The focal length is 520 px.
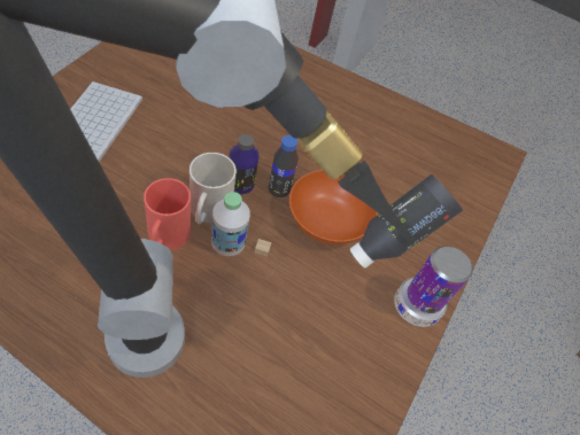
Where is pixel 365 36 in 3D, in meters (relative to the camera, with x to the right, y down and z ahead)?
(0.385, -0.933, 2.712)

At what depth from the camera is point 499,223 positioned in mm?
2375

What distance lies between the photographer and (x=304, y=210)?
1067 mm

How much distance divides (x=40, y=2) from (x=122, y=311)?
41.4cm

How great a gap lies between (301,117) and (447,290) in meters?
0.467

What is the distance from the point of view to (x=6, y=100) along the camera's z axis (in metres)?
0.373

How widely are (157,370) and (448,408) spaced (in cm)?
134.5

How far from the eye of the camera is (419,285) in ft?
2.973

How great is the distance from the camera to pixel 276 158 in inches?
39.59

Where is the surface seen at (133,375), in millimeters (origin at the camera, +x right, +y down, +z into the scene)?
(-251, 254, 825)

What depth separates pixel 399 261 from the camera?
1.041m

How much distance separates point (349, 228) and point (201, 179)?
310mm

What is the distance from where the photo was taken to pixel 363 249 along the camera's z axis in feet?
2.165

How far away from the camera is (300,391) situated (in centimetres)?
86.6

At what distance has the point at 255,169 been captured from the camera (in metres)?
1.030

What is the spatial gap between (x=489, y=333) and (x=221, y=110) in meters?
1.409

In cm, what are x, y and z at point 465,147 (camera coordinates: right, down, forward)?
(39.7, -16.2, 124.8)
